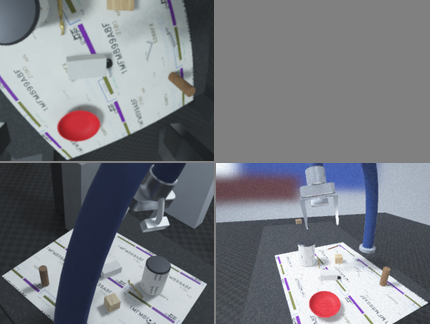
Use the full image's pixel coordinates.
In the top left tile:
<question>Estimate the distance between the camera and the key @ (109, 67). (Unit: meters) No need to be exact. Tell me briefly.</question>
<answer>Estimated at 0.29 meters.</answer>
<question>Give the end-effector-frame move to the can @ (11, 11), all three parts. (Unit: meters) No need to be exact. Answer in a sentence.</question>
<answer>Move 0.08 meters to the left, 0.09 meters up and 0.06 meters forward.</answer>
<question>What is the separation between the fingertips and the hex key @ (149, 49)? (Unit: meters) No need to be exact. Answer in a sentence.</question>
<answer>The hex key @ (149, 49) is 0.26 meters away.</answer>
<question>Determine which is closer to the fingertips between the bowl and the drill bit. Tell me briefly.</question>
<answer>Looks like the drill bit.</answer>
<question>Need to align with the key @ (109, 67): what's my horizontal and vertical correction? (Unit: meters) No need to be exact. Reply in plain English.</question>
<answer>0.04 meters to the right and 0.01 meters up to line up with the key @ (109, 67).</answer>
